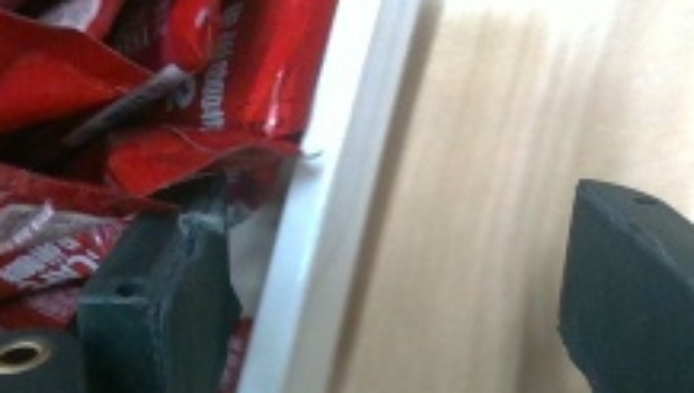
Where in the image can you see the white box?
(337, 212)

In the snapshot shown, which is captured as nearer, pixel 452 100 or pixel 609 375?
pixel 609 375

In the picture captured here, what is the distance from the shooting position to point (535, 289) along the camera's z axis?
0.13 m

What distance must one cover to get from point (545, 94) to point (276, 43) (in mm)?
58

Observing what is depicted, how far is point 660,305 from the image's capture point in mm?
77

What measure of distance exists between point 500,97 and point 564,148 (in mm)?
18

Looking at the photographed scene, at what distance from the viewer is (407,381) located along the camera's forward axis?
0.464 ft

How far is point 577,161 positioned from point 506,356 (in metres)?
0.04

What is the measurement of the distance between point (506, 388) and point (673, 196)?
0.05 meters

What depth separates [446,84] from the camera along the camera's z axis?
151mm

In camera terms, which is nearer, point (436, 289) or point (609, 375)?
point (609, 375)

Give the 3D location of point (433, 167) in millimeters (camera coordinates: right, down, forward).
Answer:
(18, -6, 148)

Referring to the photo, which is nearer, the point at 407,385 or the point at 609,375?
the point at 609,375

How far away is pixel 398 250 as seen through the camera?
5.84 inches

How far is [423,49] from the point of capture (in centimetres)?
15.5

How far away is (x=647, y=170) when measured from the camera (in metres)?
0.13

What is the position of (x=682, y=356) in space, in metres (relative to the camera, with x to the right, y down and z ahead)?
(0.035, 0.017, 0.073)

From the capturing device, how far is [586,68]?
0.14 metres
